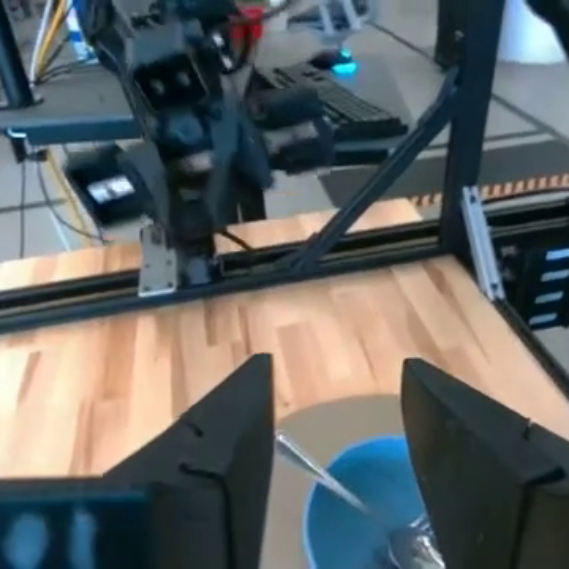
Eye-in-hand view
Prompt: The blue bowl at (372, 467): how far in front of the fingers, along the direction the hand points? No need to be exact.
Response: roughly 25 cm

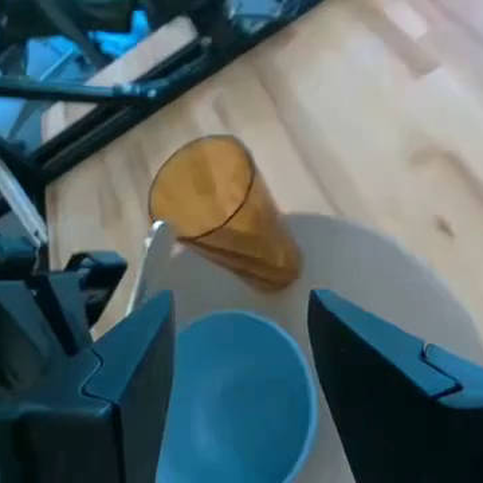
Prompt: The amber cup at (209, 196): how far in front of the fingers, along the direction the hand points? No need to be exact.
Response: roughly 27 cm

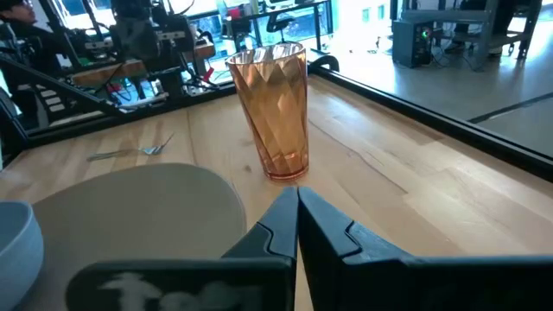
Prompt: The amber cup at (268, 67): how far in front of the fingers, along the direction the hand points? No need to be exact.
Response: roughly 21 cm

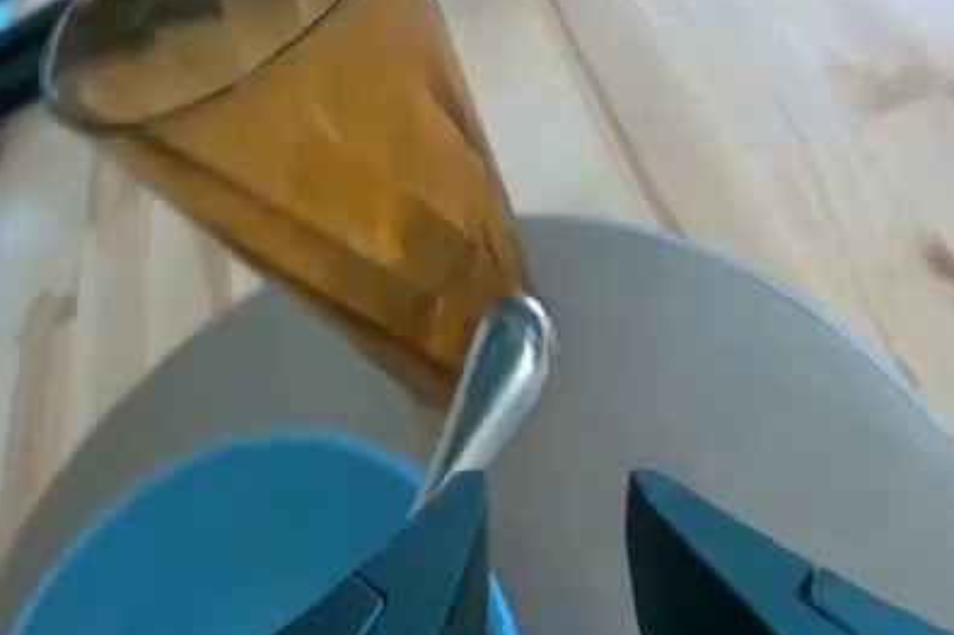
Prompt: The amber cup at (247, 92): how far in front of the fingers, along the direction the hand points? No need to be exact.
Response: roughly 6 cm

